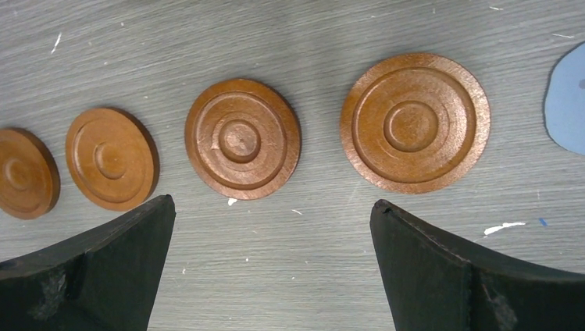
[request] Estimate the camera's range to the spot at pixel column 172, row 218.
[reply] 5.9 in.
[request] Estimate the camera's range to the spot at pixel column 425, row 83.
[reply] 10.1 in.
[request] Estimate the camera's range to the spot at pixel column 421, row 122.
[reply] 10.5 in.
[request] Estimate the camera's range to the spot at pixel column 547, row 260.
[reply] 10.9 in.
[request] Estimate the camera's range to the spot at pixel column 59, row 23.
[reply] 12.7 in.
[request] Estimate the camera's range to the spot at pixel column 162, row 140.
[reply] 13.0 in.
